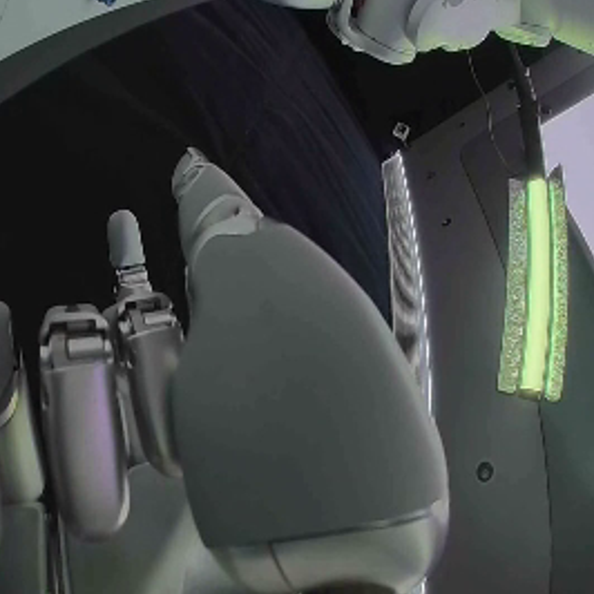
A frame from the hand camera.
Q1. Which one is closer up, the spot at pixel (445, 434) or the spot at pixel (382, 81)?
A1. spot at pixel (445, 434)

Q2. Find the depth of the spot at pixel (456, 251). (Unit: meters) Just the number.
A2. 1.87

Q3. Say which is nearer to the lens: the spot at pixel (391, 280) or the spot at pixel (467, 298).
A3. spot at pixel (467, 298)

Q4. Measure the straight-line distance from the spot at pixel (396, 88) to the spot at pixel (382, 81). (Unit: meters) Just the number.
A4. 0.14

